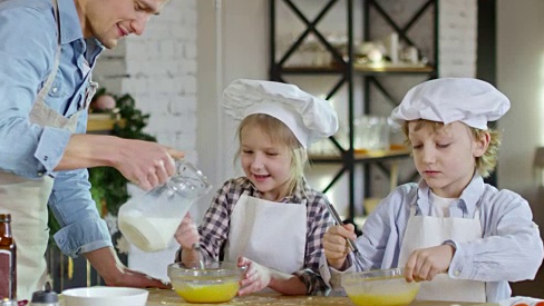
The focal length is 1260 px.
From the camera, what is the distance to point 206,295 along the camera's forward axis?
296 cm

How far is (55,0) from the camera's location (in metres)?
2.89

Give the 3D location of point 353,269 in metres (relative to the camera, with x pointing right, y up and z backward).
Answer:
(0.21, -0.30, -3.21)

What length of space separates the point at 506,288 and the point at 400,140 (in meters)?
5.68

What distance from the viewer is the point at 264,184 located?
11.4 ft

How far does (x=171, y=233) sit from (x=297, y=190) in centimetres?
84

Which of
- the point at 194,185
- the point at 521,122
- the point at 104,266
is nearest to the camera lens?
the point at 194,185

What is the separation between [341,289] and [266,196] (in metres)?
0.41

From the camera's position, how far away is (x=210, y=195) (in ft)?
22.8

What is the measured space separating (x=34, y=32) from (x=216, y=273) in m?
0.72

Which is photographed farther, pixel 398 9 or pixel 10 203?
pixel 398 9

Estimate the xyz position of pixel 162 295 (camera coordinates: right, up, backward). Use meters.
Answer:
(-0.27, -0.35, -3.11)

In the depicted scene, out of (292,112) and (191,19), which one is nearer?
(292,112)

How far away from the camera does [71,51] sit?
2.93 meters

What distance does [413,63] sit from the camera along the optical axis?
846 centimetres

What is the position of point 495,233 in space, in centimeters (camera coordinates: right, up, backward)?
(56, -20, -317)

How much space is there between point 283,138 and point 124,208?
2.78 feet

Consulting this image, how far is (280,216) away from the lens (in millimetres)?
3450

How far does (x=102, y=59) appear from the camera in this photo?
5.98m

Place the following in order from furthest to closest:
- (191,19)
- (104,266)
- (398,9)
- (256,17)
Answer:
(398,9) → (256,17) → (191,19) → (104,266)

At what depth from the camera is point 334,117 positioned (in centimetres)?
348

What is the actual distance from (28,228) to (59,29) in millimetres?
469

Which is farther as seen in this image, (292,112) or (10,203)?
(292,112)
